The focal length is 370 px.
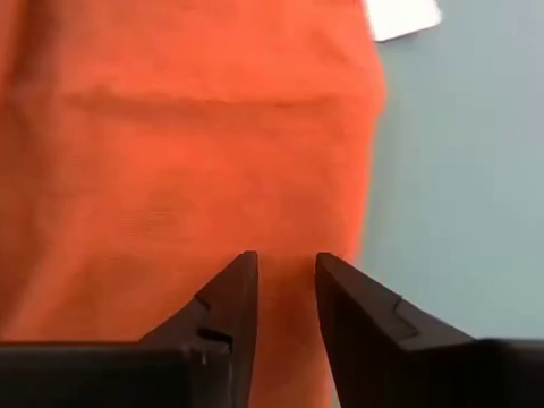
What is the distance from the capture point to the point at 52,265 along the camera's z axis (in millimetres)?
101

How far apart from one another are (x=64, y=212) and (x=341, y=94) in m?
0.101

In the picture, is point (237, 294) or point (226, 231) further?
point (226, 231)

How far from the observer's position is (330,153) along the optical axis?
13.0cm

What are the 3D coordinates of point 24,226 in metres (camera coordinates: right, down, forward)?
(-0.073, 0.006, 0.103)

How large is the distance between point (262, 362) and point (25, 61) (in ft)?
0.405

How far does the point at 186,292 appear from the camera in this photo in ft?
0.364

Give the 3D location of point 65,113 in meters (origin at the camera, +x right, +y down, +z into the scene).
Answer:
(-0.066, -0.029, 0.113)

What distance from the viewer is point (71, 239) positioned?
0.343 ft

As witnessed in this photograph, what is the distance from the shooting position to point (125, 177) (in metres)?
0.114

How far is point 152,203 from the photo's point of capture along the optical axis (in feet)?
0.376

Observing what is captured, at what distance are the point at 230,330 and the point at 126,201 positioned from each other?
0.067 metres

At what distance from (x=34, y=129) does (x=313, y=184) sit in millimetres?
91

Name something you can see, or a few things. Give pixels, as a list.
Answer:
- small white tag (404,17)

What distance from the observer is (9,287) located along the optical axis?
9.8 cm

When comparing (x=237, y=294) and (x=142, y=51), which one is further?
(x=142, y=51)

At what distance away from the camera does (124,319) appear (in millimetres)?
105
